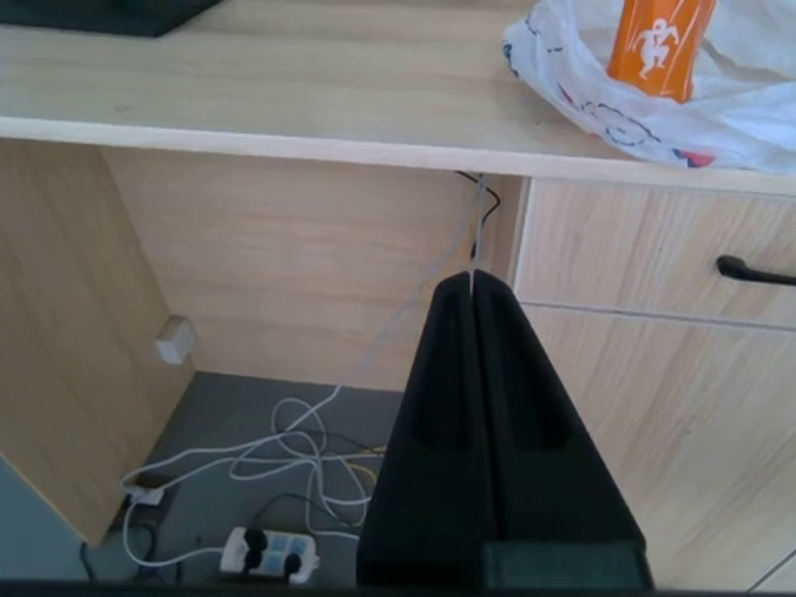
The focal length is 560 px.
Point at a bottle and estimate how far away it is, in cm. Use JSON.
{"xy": [642, 44], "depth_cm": 40.5}
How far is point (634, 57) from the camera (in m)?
0.413
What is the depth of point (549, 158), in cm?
41.4
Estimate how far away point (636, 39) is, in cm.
40.7
